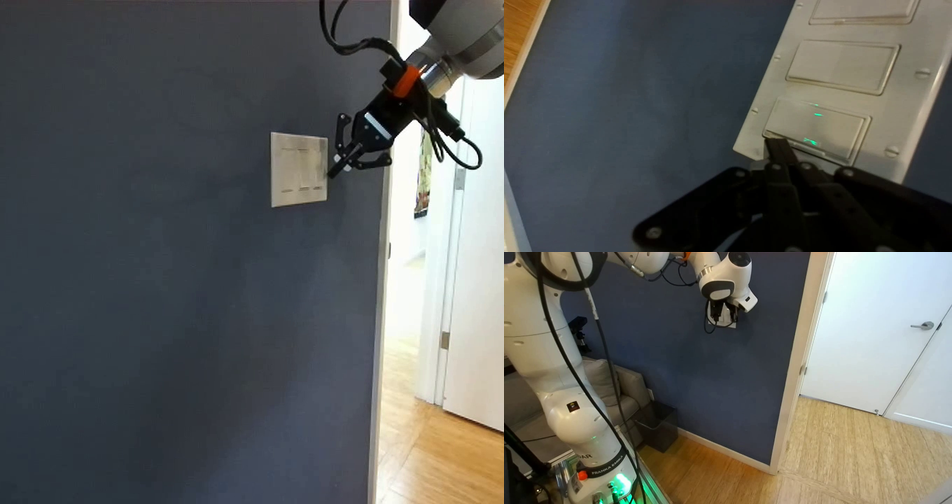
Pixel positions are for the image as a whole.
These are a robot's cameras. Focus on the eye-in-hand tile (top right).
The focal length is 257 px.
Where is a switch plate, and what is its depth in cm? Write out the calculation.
Location: (843, 99)
Endpoints: (774, 49), (930, 110)
Size in pixels = √((930 − 774)² + (110 − 49)²) = 168 px
True size ≈ 11.4 cm
Distance = focal length × true size ÷ size in pixels = 257 × 11.4 ÷ 168 = 17.4 cm
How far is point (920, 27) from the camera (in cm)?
14.8
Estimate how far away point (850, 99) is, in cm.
15.9
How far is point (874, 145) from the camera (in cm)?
14.5
